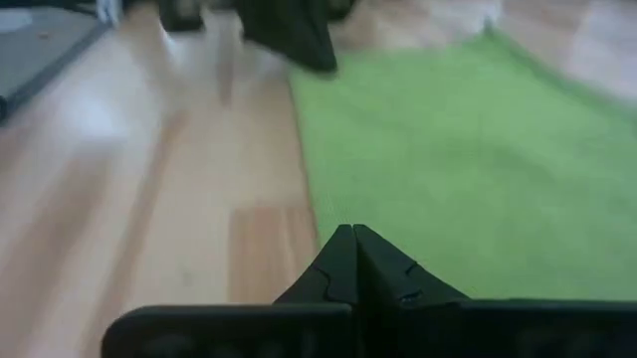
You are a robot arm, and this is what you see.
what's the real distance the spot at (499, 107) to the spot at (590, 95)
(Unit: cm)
7.8 cm
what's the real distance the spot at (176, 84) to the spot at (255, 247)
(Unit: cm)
19.1 cm
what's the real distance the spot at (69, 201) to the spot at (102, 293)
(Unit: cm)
6.5 cm
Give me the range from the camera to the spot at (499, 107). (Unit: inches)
8.4 in
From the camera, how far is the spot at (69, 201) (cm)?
15.5 cm
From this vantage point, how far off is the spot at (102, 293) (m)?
0.116 m
